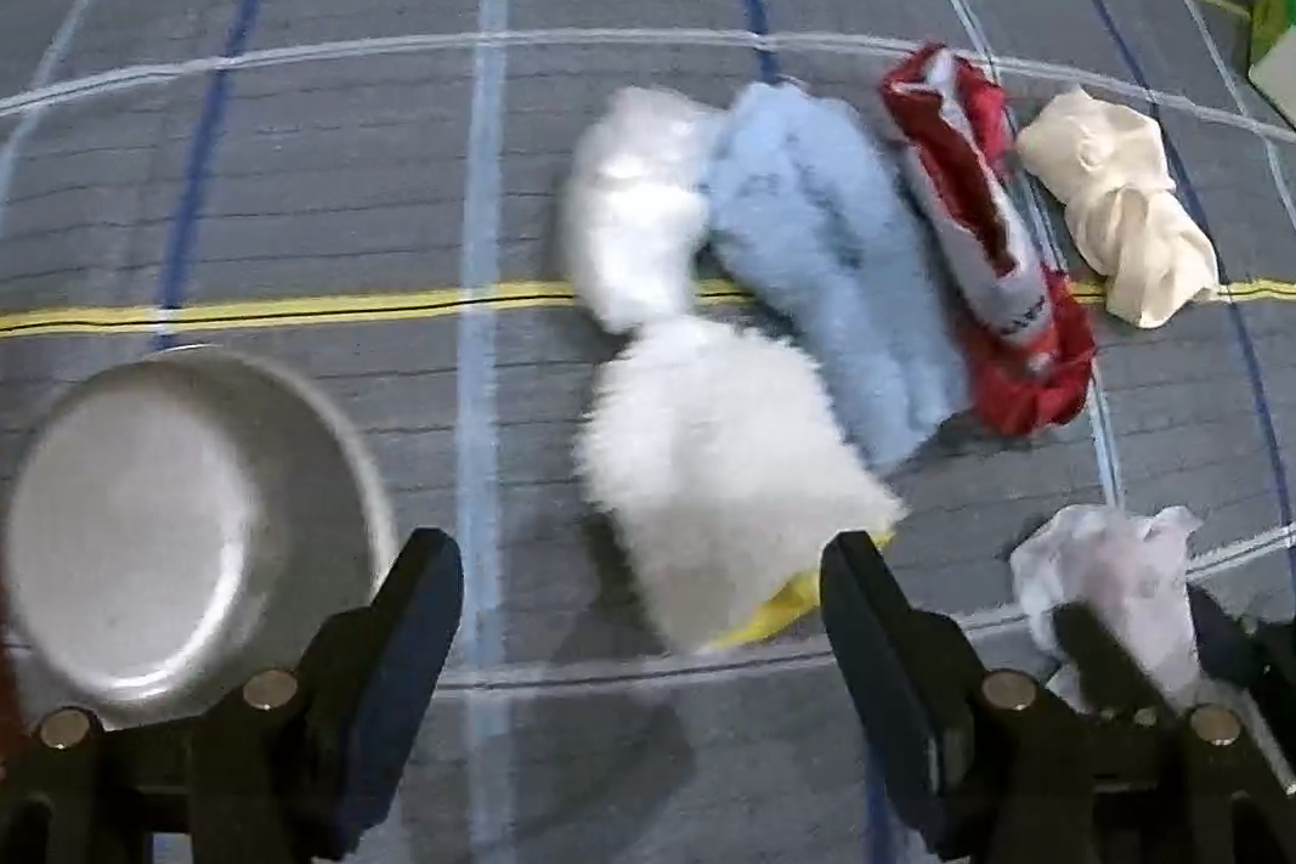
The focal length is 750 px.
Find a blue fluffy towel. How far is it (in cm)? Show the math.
Location: (816, 230)
Opposite edges: (777, 309), (910, 211)
Apparent size = √((910 − 777)² + (309 − 211)²) = 165 px
Actual size ≈ 4.8 cm
Depth = focal length × actual size / apparent size = 750 × 4.8 / 165 = 21.8 cm
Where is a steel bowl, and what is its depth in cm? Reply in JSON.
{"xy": [196, 503], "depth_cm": 15.0}
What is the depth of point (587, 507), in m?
0.200
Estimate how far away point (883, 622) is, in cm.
8.9
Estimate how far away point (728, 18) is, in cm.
27.7
